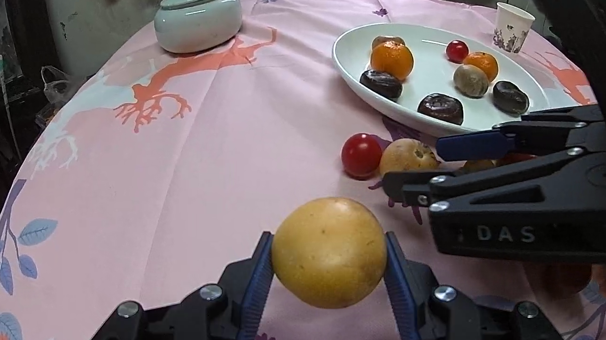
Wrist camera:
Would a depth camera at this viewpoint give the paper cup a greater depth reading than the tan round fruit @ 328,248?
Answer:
Yes
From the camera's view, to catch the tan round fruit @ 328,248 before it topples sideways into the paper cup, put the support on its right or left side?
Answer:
Right
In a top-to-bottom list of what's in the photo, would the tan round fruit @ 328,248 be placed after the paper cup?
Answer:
Yes
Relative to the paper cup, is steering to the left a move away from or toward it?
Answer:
Away from
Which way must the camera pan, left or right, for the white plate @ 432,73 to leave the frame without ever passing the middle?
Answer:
Left
